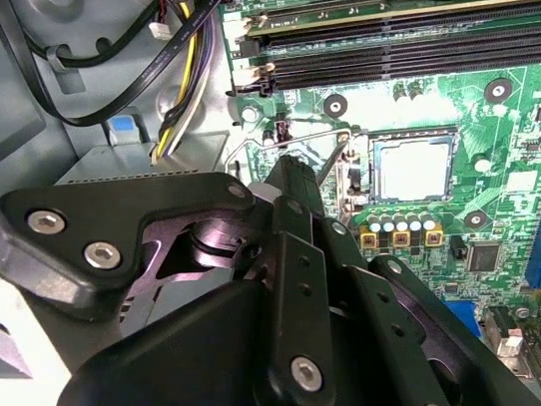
distance from camera to the surface at (5, 92)? Use cm.

about 18.9 centimeters

depth from camera for the surface at (460, 184)
Use cm.

about 21.6 centimeters

Between the surface at (262, 371) and the surface at (142, 132), how much farther out is the latter? Use cm.

about 16.5 centimeters

Which is at a greater distance from the camera, the surface at (70, 247) or the surface at (316, 252)?

the surface at (316, 252)

What is the true 3D distance from the surface at (460, 184) to the surface at (316, 252)? Use cm.

about 14.9 centimeters

Is the camera more than 13 centimeters away from the surface at (238, 156)?

yes

